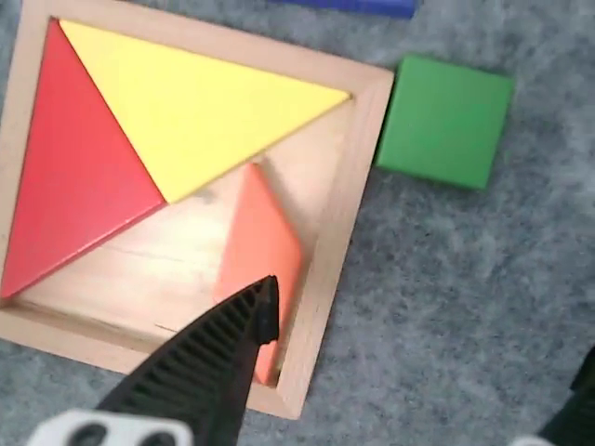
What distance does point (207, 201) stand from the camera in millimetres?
151

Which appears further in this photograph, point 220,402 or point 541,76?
point 541,76

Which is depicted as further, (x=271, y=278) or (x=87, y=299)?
(x=87, y=299)

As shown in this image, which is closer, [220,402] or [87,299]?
[220,402]

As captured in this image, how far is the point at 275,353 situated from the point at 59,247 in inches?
3.39

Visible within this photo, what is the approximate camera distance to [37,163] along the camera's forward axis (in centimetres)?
14.7

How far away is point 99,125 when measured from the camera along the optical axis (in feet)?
0.476

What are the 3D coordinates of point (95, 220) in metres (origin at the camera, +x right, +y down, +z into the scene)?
(-0.069, 0.001, 0.148)

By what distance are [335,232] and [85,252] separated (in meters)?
0.090

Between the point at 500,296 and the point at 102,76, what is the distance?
0.155 meters

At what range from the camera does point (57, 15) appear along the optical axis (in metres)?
0.142

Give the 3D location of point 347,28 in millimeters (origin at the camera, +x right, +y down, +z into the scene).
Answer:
(18, -64, 143)

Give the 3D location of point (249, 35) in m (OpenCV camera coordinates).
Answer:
(-0.014, -0.060, 0.139)

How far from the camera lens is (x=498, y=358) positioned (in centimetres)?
14.8

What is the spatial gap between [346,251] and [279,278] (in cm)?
2.6

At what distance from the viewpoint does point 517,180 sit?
0.467ft

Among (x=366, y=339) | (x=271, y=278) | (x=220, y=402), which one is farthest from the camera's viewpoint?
(x=366, y=339)

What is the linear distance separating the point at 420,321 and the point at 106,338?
11.3cm

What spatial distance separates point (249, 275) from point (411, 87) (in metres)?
0.083

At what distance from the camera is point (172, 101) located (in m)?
0.144

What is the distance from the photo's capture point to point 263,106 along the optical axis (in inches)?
5.61

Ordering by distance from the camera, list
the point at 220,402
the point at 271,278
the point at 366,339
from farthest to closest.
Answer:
1. the point at 366,339
2. the point at 271,278
3. the point at 220,402

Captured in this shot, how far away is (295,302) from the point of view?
0.151 m
